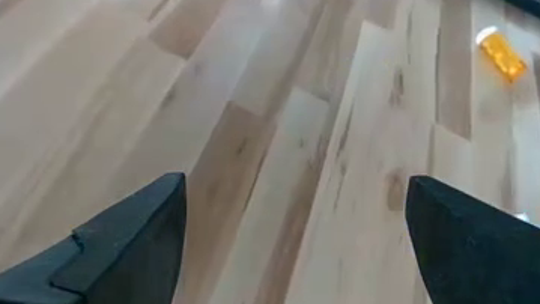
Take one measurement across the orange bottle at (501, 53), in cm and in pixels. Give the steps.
Actual size ≈ 6.6 cm
Edge pixels: (482, 30), (519, 75)
Size in the image = √((519 - 482)² + (75 - 30)²) = 58 px
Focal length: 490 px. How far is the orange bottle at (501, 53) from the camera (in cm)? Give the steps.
Depth = focal length · actual size / size in the image = 490 · 6.6 / 58 = 55.8 cm
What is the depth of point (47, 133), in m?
0.314
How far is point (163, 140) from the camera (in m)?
0.341
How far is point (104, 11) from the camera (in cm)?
39.4
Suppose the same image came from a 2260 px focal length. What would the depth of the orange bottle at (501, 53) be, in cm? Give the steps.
Depth = focal length · actual size / size in the image = 2260 · 6.6 / 58 = 257.2 cm
